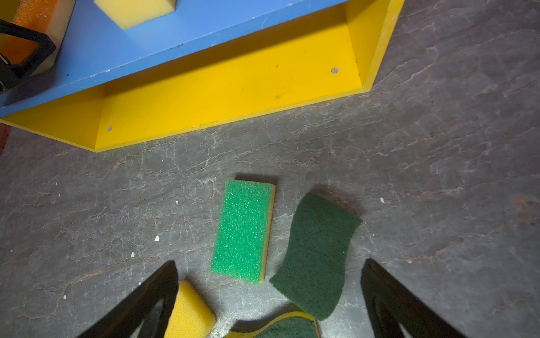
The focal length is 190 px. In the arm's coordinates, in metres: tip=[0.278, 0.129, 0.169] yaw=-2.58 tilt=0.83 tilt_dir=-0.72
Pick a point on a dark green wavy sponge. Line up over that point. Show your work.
Dark green wavy sponge: at (308, 279)
Spot straight below the gripper: (299, 248)
Error right in the picture: about 0.008 m
Error up in the picture: about -0.029 m
Picture right, in the arm's axes = (cos(yaw), sin(yaw)) = (cos(-2.58), sin(-2.58)) = (-0.846, -0.533)
Picture up, in the arm's axes = (-sin(yaw), cos(yaw)) = (0.533, -0.846)
Move = error right * picture right + error up * picture up = 0.008 * (-0.846, -0.533) + (-0.029) * (0.533, -0.846) = (-0.022, 0.020) m
New position = tip + move = (0.278, 0.129) + (-0.022, 0.020) = (0.256, 0.149) m
Length of the move = sqrt((-0.022)^2 + 0.020^2) = 0.030 m
Already lined up (within 0.02 m)? 0.030 >= 0.02, so no
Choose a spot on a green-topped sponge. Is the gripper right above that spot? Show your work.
Green-topped sponge: at (240, 248)
Spot straight below the gripper: (299, 248)
Error right in the picture: about -0.074 m
Error up in the picture: about -0.001 m
Picture right, in the arm's axes = (cos(yaw), sin(yaw)) = (cos(-2.58), sin(-2.58)) = (-0.846, -0.533)
Picture up, in the arm's axes = (-sin(yaw), cos(yaw)) = (0.533, -0.846)
Move = error right * picture right + error up * picture up = -0.074 * (-0.846, -0.533) + (-0.001) * (0.533, -0.846) = (0.062, 0.040) m
New position = tip + move = (0.278, 0.129) + (0.062, 0.040) = (0.340, 0.169) m
Length of the move = sqrt(0.062^2 + 0.040^2) = 0.074 m
Lined up (within 0.02 m)? 0.074 >= 0.02, so no
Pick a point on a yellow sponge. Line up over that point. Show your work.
Yellow sponge: at (128, 13)
Spot straight below the gripper: (299, 248)
Error right in the picture: about -0.144 m
Error up in the picture: about 0.217 m
Picture right, in the arm's axes = (cos(yaw), sin(yaw)) = (cos(-2.58), sin(-2.58)) = (-0.846, -0.533)
Picture up, in the arm's axes = (-sin(yaw), cos(yaw)) = (0.533, -0.846)
Move = error right * picture right + error up * picture up = -0.144 * (-0.846, -0.533) + 0.217 * (0.533, -0.846) = (0.237, -0.107) m
New position = tip + move = (0.278, 0.129) + (0.237, -0.107) = (0.515, 0.022) m
Length of the move = sqrt(0.237^2 + (-0.107)^2) = 0.260 m
Already lined up (within 0.02 m)? 0.260 >= 0.02, so no
